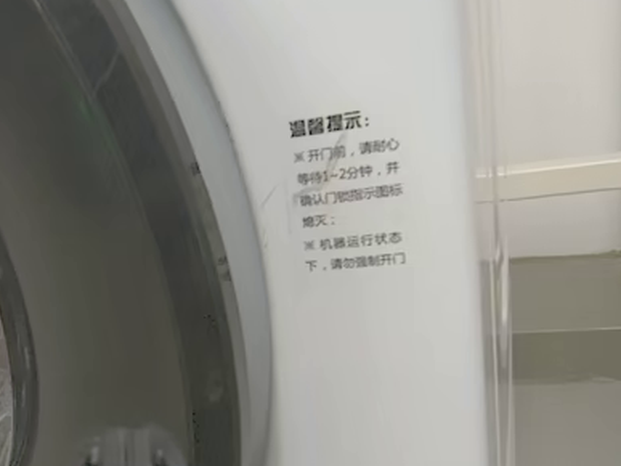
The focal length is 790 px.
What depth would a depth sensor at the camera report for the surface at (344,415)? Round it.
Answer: 25 cm
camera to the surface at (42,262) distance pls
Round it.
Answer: 20 cm
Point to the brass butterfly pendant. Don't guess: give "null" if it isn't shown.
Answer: null
